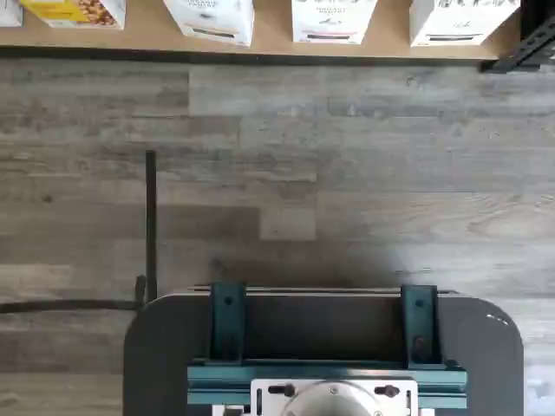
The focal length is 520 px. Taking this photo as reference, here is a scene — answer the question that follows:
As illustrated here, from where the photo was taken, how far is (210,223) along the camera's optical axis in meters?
0.995

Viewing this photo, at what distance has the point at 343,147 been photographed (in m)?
0.988

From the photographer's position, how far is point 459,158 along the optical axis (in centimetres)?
98.4

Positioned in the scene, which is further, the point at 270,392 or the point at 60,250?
the point at 60,250

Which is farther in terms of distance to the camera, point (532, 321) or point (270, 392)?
point (532, 321)

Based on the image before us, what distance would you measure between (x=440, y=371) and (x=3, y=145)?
880 mm

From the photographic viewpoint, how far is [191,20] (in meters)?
0.838

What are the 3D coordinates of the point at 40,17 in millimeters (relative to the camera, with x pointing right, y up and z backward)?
(-411, 335, -883)

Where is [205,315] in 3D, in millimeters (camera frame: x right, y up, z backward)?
(-105, -129, -685)

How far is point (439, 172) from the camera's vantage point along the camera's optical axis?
0.984 meters

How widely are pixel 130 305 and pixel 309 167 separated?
1.406 feet

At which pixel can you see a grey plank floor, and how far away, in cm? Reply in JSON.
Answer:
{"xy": [347, 173], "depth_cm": 98.7}

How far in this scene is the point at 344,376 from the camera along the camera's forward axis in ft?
1.975

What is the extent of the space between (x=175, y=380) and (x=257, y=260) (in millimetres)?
345

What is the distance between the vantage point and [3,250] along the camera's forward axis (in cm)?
100.5

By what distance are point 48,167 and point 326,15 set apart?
1.949ft

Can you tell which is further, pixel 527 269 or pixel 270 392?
pixel 527 269

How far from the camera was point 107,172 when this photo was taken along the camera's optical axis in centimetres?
100.0
